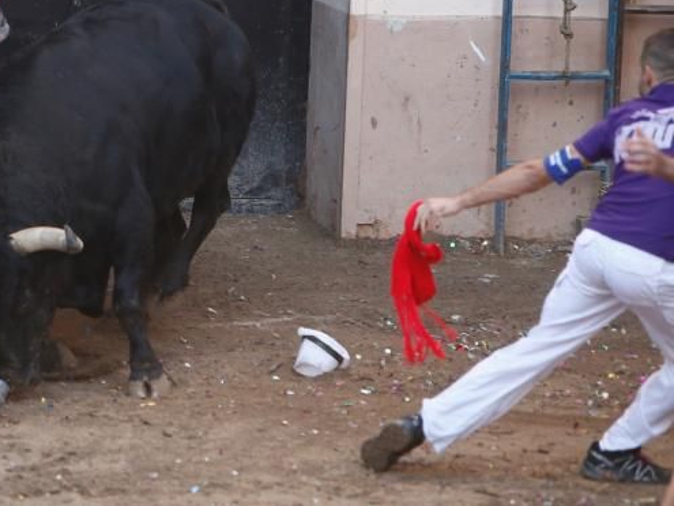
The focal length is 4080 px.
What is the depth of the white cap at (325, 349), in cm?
1664.1
